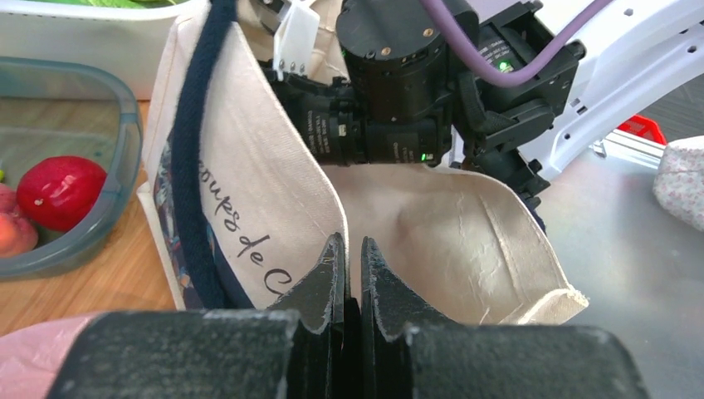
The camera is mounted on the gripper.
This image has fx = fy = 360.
In terms of depth, which comes first from the camera: the spot at <650, 186> or the spot at <339, 287>?
Answer: the spot at <339, 287>
What's the depth to the spot at <26, 358>, in inches?
Answer: 11.1 inches
Tell me which of the spot at <545, 169> and the spot at <611, 209> is more distant from the lens.
Answer: the spot at <611, 209>
The spot at <339, 287> and the spot at <378, 22>: distance, in inches?
Answer: 5.5 inches
Camera-to-spot at <378, 22> range, in inches?
Answer: 6.9 inches
Estimate the camera's range to the spot at <652, 164>. (Unit: inches)
Answer: 27.0 inches
How far is the spot at <650, 186> from the spot at <611, 209>, in inches?
Answer: 5.3 inches
